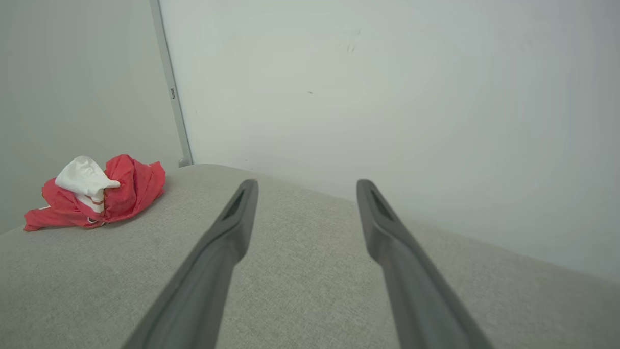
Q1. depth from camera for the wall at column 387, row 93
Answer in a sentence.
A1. The camera is 513 mm from the wall at column 387, row 93.

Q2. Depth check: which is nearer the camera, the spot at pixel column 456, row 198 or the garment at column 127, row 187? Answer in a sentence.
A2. The garment at column 127, row 187 is nearer the lens.

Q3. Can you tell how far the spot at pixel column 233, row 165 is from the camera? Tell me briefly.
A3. Looks like 902 mm.

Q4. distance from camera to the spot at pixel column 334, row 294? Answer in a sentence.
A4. The camera is 246 mm from the spot at pixel column 334, row 294.

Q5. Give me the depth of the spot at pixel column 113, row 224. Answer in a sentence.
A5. It's about 371 mm away.

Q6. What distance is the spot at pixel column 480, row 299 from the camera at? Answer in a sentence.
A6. I'd estimate 241 mm.

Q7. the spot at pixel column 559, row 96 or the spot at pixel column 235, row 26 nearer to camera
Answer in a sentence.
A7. The spot at pixel column 559, row 96 is closest.

